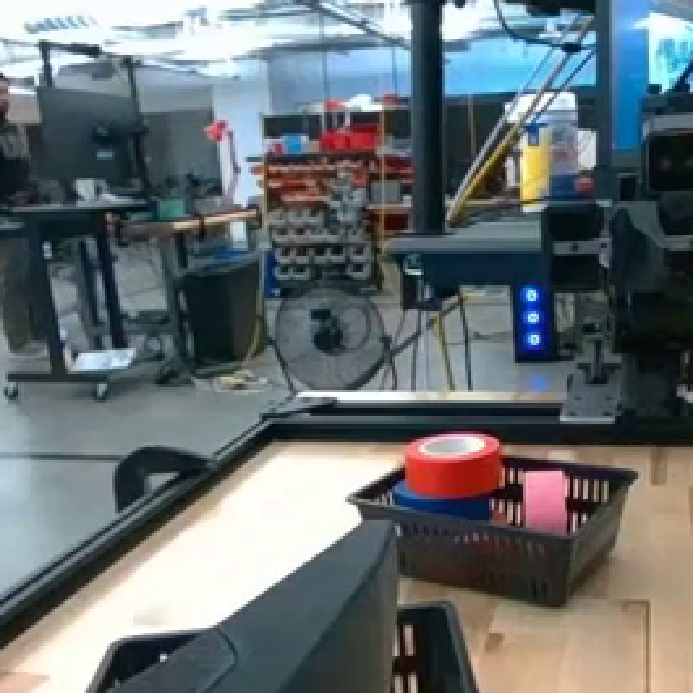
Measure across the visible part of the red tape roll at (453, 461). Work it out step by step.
Real size ≈ 5.8 cm
Edge pixels: (406, 465), (500, 465)
Size in the image = 500 − 406 = 94 px
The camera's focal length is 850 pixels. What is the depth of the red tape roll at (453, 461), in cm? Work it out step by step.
Depth = focal length × real size / size in the image = 850 × 5.8 / 94 = 52.4 cm
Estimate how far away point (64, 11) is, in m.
4.371
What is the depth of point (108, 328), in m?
3.931
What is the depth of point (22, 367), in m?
4.059
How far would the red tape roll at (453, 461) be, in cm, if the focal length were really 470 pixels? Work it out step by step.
Depth = focal length × real size / size in the image = 470 × 5.8 / 94 = 29.0 cm
